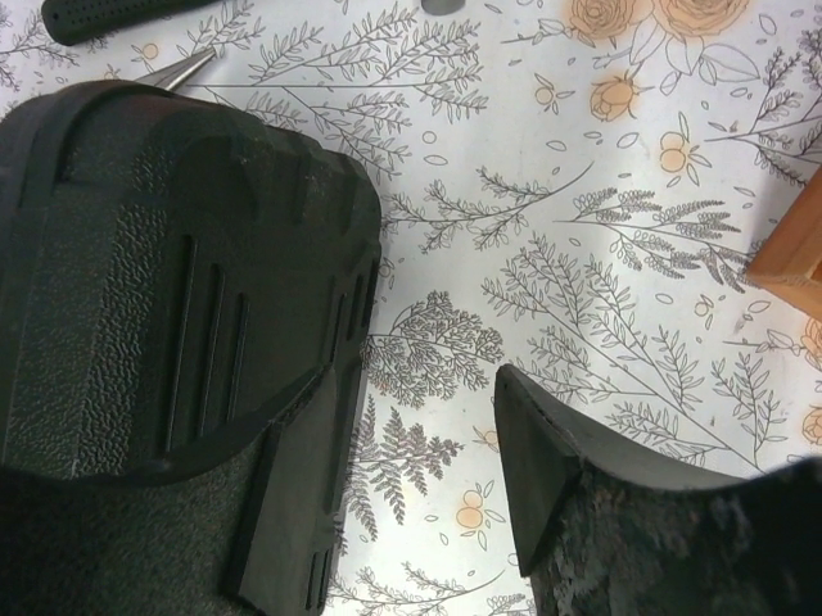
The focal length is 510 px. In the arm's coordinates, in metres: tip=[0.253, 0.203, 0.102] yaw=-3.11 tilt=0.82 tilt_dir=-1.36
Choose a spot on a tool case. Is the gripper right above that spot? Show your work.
Tool case: pixel (189, 249)
Where the gripper would land: (453, 338)
Offset right in the picture ≈ -0.050 m
Offset up in the picture ≈ 0.037 m
Picture right, in the arm's axes = (cos(yaw), sin(yaw)) = (cos(-3.11), sin(-3.11)) = (-1.000, -0.032)
Picture up, in the arm's axes = (-sin(yaw), cos(yaw)) = (0.032, -1.000)
Move = offset right × picture right + offset up × picture up = -0.050 × (-1.000, -0.032) + 0.037 × (0.032, -1.000) = (0.051, -0.035) m
Target = tip + move = (0.253, 0.203) + (0.051, -0.035) = (0.304, 0.168) m
Length of the move = √(0.051² + (-0.035)²) = 0.062 m
Lined up (within 0.02 m)? 0.062 ≥ 0.02, so no
